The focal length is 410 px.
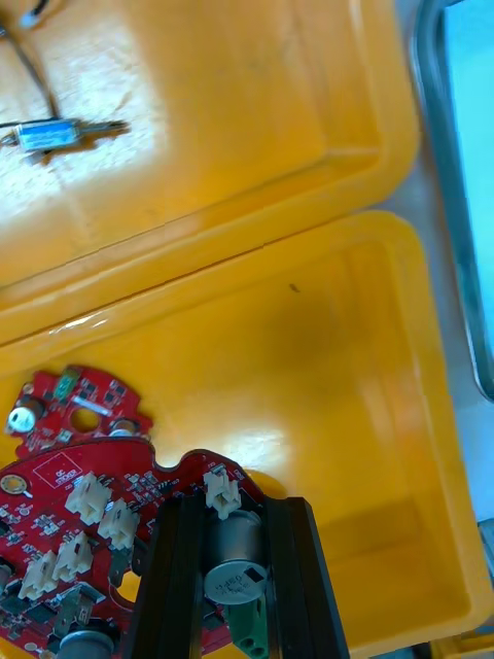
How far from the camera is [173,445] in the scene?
11.50 inches

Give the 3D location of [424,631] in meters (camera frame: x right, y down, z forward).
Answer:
(0.130, 0.217, 0.278)

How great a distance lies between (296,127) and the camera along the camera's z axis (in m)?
0.224

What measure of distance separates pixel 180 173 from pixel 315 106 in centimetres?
8.3

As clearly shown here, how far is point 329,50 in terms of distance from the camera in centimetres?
19.0

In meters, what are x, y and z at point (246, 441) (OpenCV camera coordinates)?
(0.007, 0.088, 0.293)

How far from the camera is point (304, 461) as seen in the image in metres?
0.302

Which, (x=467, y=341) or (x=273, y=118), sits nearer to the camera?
(x=273, y=118)

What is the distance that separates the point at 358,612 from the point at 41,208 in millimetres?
357

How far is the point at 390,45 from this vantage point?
0.154m

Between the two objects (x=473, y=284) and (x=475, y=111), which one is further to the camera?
(x=473, y=284)

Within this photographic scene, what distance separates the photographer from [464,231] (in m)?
0.246

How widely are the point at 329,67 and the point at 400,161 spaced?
0.069 meters

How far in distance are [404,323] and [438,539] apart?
18.8 centimetres

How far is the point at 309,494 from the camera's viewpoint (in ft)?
1.026

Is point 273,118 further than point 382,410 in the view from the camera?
No

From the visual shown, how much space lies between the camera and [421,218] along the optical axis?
24.4 centimetres
